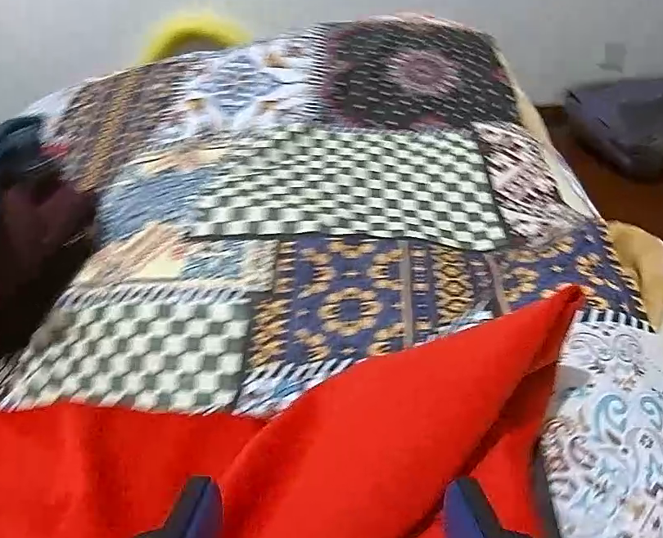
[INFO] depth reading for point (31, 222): 35.9 centimeters.
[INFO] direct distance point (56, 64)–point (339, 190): 132.9 centimeters.
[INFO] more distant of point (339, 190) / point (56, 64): Point (56, 64).
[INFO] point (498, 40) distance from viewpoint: 132.4 centimeters.
